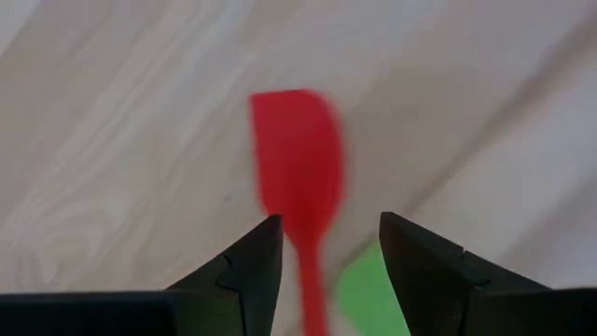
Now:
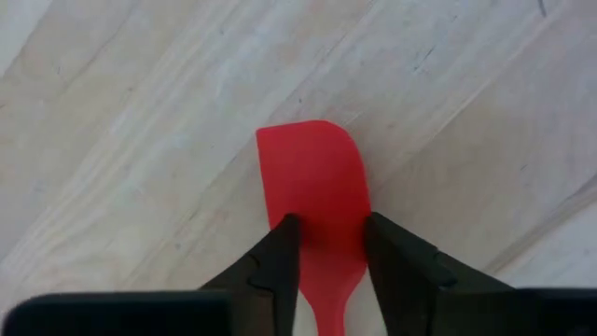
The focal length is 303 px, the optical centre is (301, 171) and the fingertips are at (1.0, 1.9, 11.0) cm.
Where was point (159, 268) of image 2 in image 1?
[144, 221]
